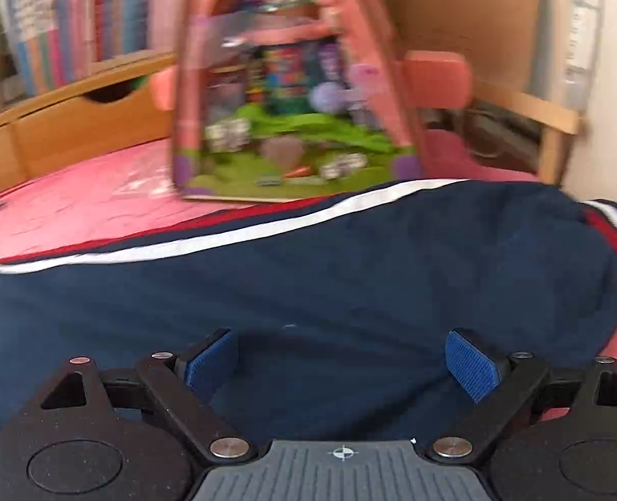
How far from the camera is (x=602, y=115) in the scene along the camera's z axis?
0.617 feet

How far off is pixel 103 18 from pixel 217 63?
9.10 inches

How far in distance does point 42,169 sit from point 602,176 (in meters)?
0.509

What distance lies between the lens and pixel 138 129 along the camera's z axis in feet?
1.155

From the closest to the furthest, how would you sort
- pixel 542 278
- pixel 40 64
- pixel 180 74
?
pixel 542 278, pixel 180 74, pixel 40 64

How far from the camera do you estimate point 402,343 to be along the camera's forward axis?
0.140 meters

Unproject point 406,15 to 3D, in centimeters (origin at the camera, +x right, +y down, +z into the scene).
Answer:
(8.5, -21.4, 29.0)

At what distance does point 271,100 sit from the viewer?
0.740 ft

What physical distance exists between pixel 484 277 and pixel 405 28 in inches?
10.35

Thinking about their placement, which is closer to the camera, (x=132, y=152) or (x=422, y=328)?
(x=422, y=328)

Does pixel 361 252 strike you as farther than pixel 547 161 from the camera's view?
No

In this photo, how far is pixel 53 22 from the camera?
273mm

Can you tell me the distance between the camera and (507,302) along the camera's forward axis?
141 mm

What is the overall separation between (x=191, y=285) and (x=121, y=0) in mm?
351

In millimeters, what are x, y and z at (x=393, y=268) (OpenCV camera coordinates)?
(37, 8, 162)

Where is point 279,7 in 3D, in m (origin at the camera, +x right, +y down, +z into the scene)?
(-0.020, -0.139, 0.187)

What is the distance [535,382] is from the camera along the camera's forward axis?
7.0 cm

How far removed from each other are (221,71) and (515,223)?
0.635 feet

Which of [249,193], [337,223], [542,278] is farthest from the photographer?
[249,193]

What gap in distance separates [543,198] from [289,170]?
0.157 meters

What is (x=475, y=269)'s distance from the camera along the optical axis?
15.6 centimetres

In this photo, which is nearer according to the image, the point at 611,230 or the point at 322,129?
the point at 611,230

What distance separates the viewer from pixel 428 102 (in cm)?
21.9
